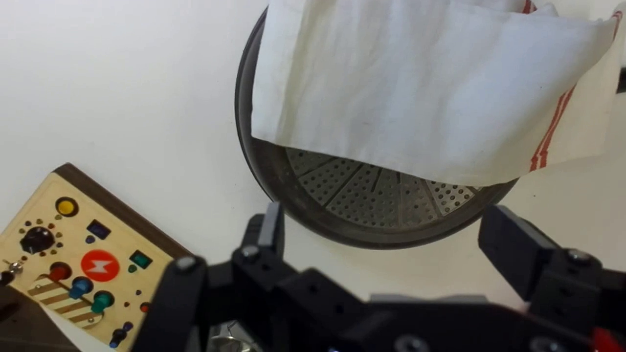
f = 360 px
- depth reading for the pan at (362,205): 0.346 m.
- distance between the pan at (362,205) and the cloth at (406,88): 0.116 m.
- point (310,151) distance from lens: 0.319 m.
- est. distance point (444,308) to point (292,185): 0.253 m.
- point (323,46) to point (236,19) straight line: 0.110 m.
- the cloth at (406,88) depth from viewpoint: 0.301 m.
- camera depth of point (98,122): 0.374 m.
